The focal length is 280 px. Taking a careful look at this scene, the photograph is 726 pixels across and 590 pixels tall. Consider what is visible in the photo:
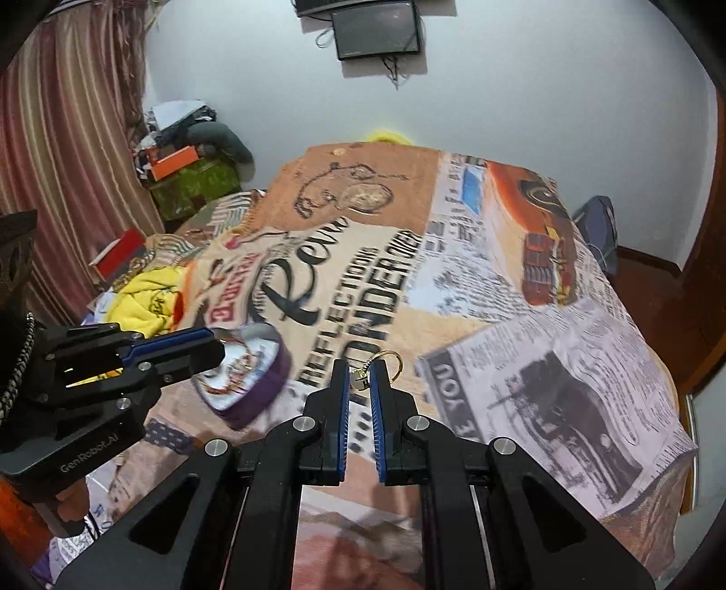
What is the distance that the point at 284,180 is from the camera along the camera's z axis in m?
0.643

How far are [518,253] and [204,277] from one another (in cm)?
60.2

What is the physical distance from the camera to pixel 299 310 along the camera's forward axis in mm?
307

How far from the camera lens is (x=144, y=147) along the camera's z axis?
1263 millimetres

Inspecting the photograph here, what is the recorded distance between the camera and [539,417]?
192 mm

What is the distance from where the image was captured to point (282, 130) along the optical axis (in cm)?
137.8

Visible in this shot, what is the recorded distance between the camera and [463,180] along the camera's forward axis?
1.929 feet

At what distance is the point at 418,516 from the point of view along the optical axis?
16.0 centimetres

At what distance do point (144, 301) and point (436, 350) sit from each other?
1.830ft

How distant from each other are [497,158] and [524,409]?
1354 millimetres

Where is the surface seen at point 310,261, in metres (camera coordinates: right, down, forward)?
(-0.056, -0.050, 0.354)

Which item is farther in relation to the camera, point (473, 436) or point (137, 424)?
point (473, 436)

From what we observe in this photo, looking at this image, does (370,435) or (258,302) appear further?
(258,302)

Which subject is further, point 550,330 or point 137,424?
point 550,330

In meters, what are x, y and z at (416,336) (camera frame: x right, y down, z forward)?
(0.060, 0.035, 0.261)

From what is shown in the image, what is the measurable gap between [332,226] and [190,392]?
333 millimetres

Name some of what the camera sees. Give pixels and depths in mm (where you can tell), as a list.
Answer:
- purple heart-shaped tin [254,377]: 229 mm
- gold hoop earring [386,363]

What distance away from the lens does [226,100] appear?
1.281 meters
